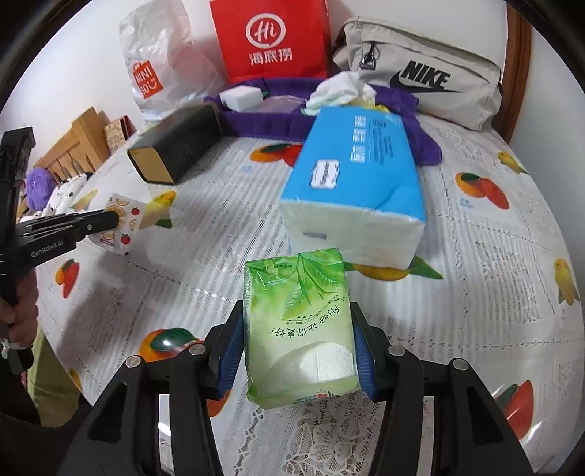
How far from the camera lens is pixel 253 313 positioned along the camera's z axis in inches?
4.06

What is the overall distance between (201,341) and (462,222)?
0.242m

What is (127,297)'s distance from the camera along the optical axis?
0.158 m

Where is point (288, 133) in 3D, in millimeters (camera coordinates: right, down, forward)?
(-11, -147, 260)

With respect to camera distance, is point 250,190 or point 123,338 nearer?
point 123,338

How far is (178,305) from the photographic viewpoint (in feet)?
0.499

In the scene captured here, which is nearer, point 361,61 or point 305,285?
point 305,285

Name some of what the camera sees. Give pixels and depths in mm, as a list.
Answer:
- green tissue pack (298, 322): 98 mm
- large blue tissue pack (351, 183): 125 mm
- beige Nike bag (421, 81): 273 mm

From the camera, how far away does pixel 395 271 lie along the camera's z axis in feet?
0.498

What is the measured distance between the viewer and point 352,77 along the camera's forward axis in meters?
0.250

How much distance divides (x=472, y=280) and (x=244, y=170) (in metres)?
0.251

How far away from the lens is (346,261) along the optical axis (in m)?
0.160

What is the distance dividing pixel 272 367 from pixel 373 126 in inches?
7.42

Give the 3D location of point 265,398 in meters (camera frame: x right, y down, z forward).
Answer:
(-0.014, 0.066, 0.083)

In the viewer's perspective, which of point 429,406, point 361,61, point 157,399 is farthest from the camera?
point 361,61

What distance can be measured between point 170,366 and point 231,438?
0.074 m

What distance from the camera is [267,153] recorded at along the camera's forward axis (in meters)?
0.257

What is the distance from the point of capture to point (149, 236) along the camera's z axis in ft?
0.650
